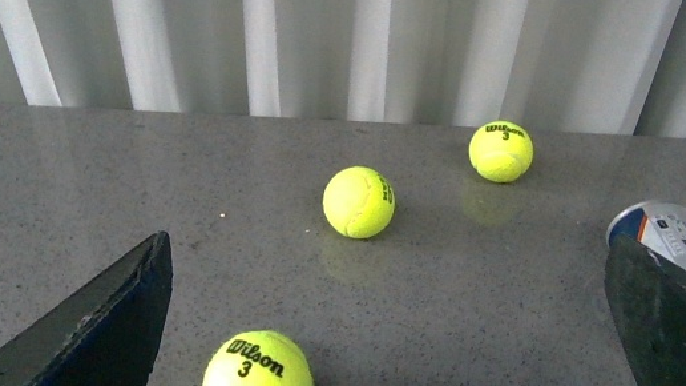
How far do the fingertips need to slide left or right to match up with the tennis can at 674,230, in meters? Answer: 0.260 meters right
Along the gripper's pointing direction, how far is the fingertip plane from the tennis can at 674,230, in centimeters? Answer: 24.8 centimeters
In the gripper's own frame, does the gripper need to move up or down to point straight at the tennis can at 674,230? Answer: down
